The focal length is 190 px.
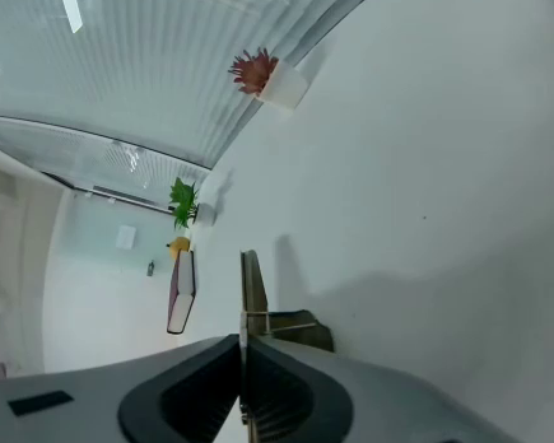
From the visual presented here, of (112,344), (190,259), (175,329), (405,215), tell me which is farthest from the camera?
(112,344)

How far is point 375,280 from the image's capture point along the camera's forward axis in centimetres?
11.0

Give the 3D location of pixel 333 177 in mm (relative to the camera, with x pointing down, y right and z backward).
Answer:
(-36, 46, -159)

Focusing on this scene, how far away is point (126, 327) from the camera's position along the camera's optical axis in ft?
6.585

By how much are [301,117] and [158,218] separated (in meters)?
2.727

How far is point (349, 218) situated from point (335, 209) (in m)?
0.016

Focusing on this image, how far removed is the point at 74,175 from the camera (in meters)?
0.929

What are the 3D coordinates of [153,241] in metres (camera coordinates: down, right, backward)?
(0.249, -1.707, -2.310)

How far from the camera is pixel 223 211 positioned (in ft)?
1.303

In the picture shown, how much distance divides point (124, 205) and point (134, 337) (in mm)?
2009

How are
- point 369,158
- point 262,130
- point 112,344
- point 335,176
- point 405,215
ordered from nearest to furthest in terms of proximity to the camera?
point 405,215, point 369,158, point 335,176, point 262,130, point 112,344

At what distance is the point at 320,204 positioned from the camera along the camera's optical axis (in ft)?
0.538

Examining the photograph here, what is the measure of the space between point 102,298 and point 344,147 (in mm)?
3198

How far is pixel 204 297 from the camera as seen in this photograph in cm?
36.8

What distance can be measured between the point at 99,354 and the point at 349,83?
12.415ft

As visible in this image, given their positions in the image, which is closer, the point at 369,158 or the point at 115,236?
the point at 369,158

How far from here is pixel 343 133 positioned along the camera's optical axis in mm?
159

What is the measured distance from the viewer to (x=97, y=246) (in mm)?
1885

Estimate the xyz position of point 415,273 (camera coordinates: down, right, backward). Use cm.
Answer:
(2.5, 7.5, -9.2)

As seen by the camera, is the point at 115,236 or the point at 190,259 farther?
the point at 115,236

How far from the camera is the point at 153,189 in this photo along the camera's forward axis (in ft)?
3.724

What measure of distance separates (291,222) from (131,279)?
288.9cm

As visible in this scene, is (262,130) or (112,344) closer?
(262,130)
